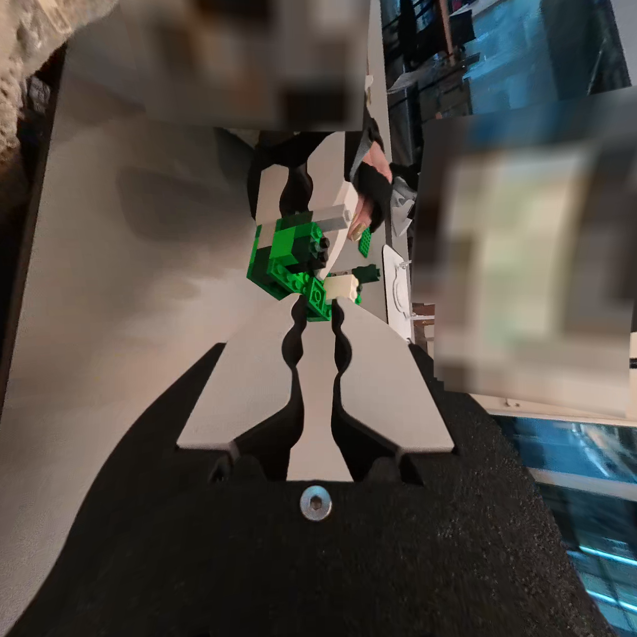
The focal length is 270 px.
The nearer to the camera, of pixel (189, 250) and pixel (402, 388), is pixel (402, 388).
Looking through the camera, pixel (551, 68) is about 362 cm away.
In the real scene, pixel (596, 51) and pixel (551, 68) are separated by 43 cm, point to point.
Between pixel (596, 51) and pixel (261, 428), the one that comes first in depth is pixel (261, 428).
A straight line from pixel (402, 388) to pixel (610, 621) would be 620 cm long.
